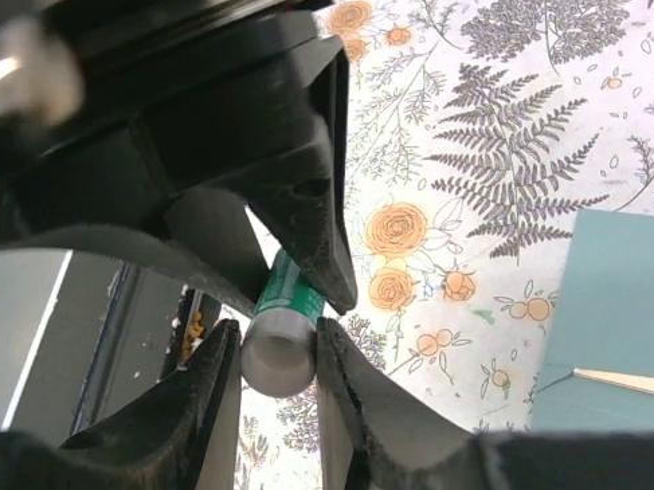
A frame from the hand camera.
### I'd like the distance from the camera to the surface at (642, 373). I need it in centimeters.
28.3 cm from the camera.

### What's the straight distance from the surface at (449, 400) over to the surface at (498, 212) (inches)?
The distance is about 4.6 in.

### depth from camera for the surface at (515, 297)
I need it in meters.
0.324 m.

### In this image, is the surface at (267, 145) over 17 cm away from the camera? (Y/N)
N

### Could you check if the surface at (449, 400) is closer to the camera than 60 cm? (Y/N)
Y

